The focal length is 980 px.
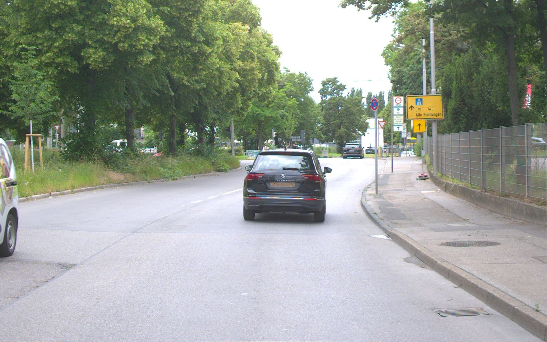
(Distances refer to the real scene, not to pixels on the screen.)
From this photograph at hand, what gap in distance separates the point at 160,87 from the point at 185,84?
6.61 meters

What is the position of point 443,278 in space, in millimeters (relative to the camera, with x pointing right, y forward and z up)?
(2136, 12136, -1372)

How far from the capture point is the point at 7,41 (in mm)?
40293

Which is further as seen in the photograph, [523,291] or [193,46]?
[193,46]

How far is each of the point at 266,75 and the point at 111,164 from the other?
25666 millimetres

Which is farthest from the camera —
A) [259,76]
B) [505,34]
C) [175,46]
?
[259,76]

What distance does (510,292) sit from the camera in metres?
9.89

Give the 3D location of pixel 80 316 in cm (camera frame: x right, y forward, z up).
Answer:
(-178, 910, -138)

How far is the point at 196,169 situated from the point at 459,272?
4227 centimetres

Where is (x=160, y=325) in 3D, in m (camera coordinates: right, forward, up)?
(-0.99, 8.68, -1.40)

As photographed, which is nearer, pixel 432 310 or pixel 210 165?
pixel 432 310

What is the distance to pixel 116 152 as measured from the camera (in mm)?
42086

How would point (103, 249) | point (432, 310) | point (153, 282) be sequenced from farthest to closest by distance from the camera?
1. point (103, 249)
2. point (153, 282)
3. point (432, 310)

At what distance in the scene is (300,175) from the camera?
20.5 m

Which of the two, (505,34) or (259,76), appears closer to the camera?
(505,34)

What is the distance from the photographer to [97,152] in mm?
42003

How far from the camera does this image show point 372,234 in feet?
60.1

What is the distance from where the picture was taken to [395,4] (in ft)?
85.8

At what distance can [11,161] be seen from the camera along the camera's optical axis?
14.0m

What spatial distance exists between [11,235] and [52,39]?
26537 millimetres

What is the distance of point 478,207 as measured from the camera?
23.9 meters

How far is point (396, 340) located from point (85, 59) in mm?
33250

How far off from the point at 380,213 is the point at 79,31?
19732 mm
